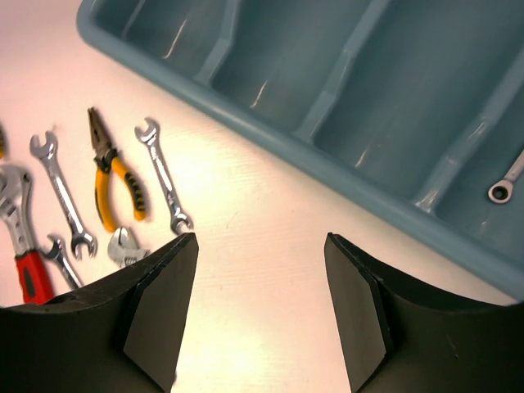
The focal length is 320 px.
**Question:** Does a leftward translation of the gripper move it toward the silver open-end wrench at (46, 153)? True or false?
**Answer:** True.

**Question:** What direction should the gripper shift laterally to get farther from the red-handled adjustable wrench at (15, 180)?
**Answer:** right

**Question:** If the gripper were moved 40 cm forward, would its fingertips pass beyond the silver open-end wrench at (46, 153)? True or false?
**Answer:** True.

